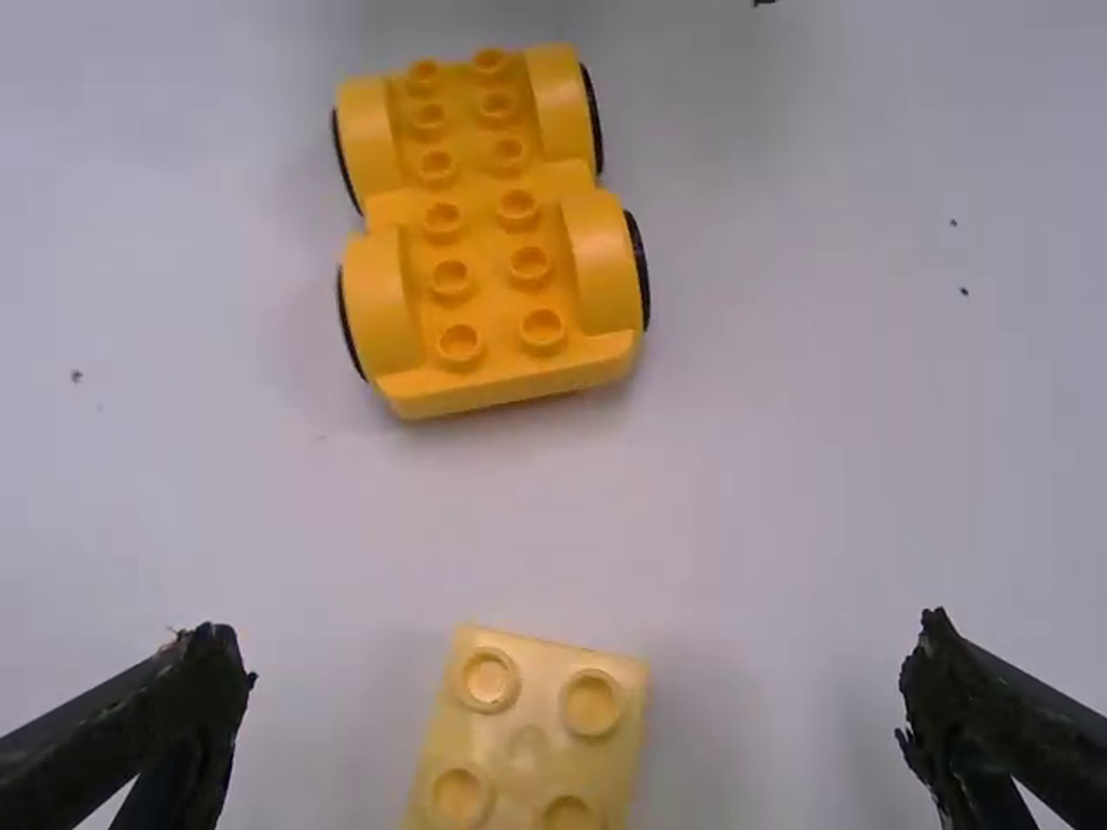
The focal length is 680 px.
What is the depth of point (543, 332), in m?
0.132
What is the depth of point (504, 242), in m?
0.143
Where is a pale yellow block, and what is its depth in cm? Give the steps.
Location: (528, 742)
Endpoints: (427, 724), (639, 767)
Apparent size = √((639 − 427)² + (767 − 724)²) = 216 px
Physical size ≈ 3.3 cm
Distance = focal length × physical size ÷ apparent size = 680 × 3.3 ÷ 216 = 10.4 cm
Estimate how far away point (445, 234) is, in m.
0.141
